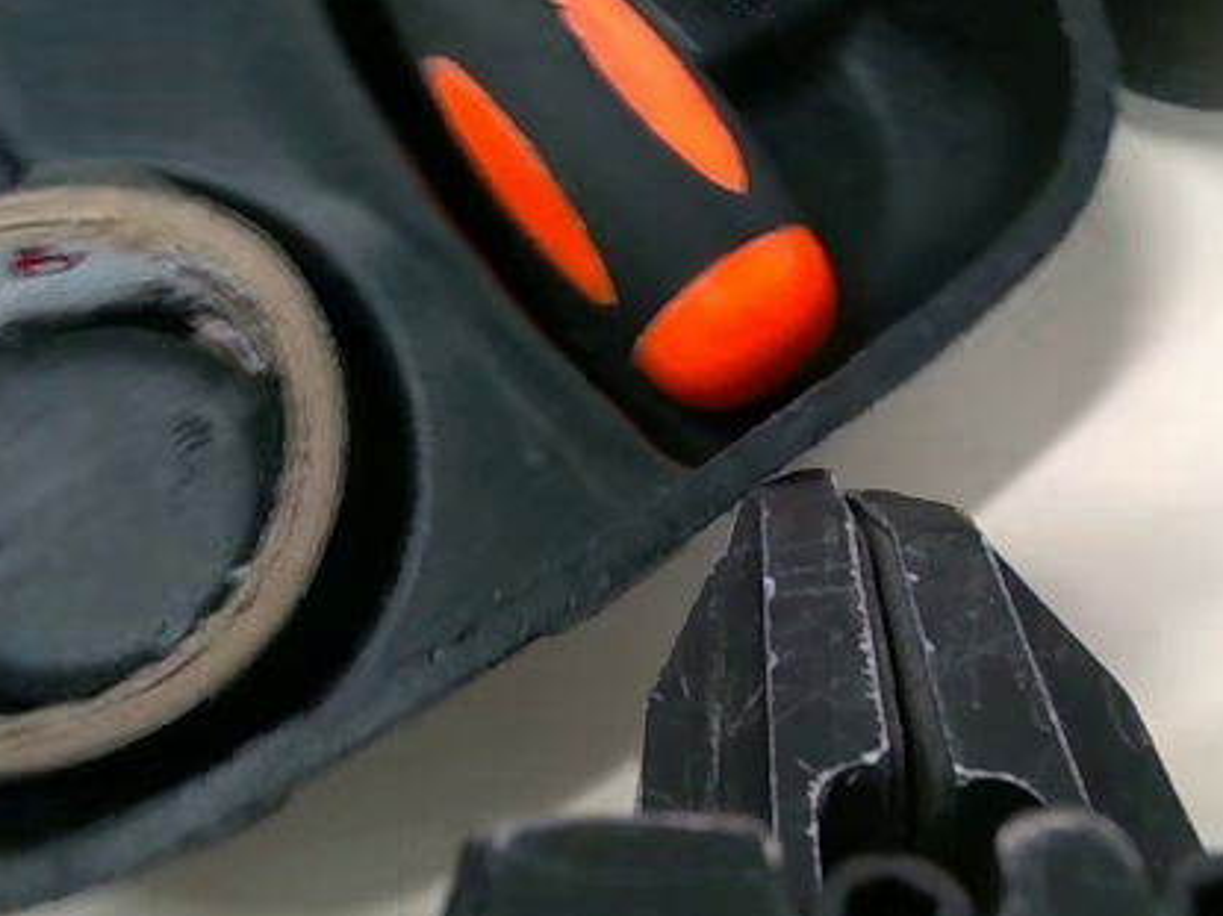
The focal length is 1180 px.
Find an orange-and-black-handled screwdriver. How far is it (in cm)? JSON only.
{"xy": [688, 260], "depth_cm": 11.5}
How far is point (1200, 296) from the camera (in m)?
0.136
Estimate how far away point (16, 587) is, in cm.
10.5
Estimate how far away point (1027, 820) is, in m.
0.065
